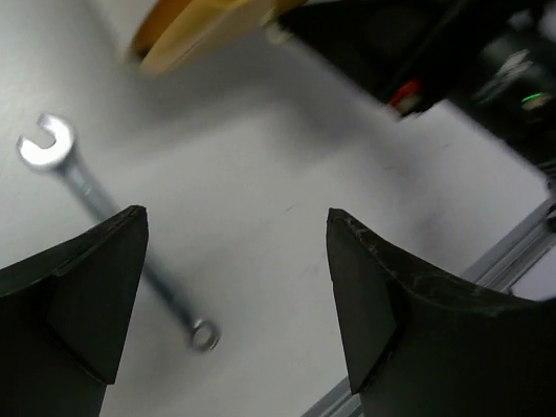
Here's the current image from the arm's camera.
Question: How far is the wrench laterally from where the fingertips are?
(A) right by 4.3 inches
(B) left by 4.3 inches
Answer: (B)

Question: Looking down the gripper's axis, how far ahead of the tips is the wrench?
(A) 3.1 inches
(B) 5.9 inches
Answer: (A)

